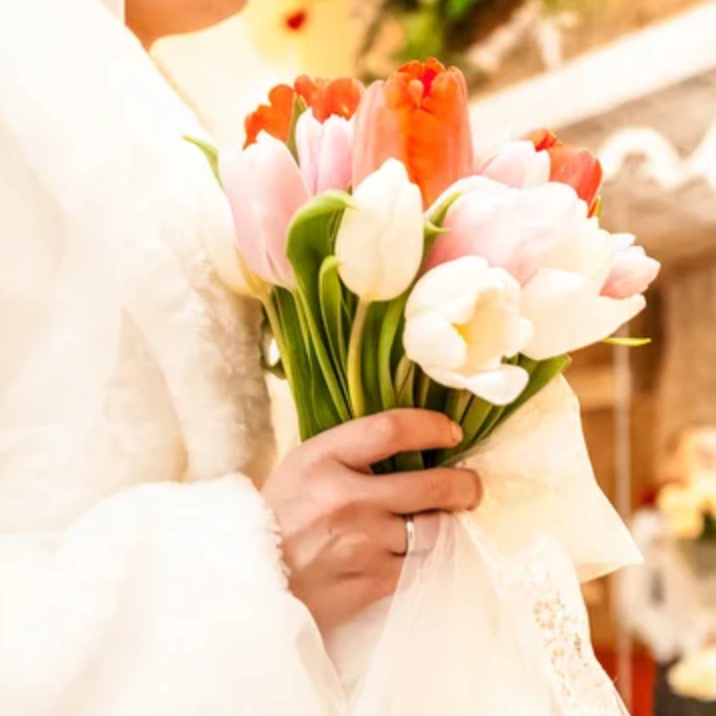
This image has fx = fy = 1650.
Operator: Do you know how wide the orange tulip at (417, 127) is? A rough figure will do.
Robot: 54 millimetres
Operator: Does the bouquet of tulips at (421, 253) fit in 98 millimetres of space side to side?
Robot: No
